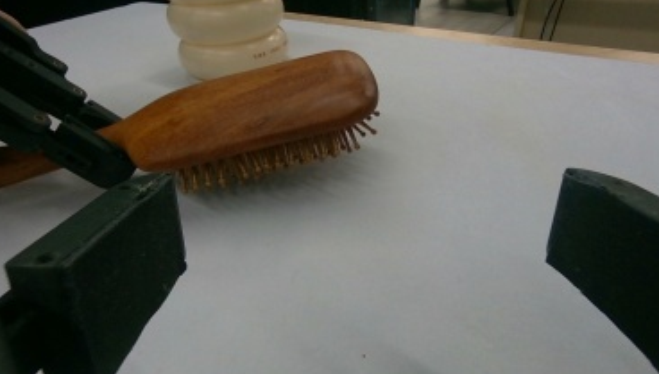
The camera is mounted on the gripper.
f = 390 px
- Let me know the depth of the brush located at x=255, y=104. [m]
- 0.194 m
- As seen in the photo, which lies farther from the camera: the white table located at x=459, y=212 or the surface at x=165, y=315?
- the white table located at x=459, y=212
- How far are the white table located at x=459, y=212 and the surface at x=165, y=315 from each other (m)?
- 0.140 m
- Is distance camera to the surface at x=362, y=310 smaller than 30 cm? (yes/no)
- yes
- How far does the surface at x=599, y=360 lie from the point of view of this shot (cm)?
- 12.5 cm
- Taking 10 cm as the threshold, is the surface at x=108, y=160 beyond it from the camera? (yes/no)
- yes
